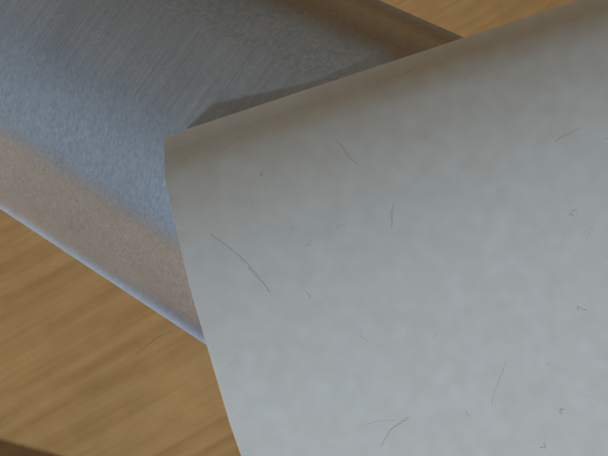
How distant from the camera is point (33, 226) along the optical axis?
312 millimetres

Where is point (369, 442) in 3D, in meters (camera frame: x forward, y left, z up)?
(0.219, -0.009, -0.029)

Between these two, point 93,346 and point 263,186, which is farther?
point 93,346

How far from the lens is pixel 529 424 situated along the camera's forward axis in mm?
219

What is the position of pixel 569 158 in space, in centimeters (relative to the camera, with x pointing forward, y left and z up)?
(22.2, -3.6, 0.9)

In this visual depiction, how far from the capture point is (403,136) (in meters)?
0.231

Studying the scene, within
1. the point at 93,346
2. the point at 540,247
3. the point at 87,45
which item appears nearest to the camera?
the point at 540,247

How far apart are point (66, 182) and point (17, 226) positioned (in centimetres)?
48.9

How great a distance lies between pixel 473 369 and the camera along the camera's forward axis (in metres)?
0.218

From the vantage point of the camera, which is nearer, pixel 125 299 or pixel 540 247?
pixel 540 247

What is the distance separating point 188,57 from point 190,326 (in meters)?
0.047

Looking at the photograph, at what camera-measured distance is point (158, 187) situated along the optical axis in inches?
10.56

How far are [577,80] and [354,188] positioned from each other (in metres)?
0.035

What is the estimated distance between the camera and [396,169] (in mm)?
228

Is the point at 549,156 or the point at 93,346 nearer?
the point at 549,156

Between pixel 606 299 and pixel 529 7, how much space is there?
56.3cm

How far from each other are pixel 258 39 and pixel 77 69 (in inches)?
1.36

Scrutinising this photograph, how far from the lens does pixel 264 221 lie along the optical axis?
0.227 meters

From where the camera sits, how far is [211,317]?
0.222 meters

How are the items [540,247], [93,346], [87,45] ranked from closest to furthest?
[540,247], [87,45], [93,346]

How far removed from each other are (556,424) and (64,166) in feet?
0.349

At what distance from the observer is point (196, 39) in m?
0.271

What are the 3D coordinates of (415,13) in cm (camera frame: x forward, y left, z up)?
(77.0, -5.3, 10.2)
